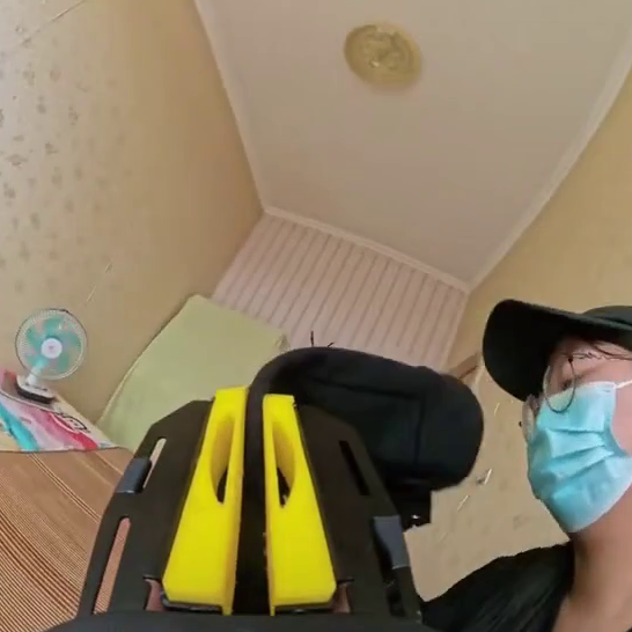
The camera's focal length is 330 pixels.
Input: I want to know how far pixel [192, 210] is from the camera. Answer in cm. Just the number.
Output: 233.3
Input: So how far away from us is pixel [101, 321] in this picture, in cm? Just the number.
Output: 181.4
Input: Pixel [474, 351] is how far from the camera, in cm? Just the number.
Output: 238.6
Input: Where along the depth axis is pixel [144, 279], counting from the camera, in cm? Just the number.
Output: 208.3
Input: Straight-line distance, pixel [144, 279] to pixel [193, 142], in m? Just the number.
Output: 1.023
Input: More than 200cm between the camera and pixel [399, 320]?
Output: Yes.
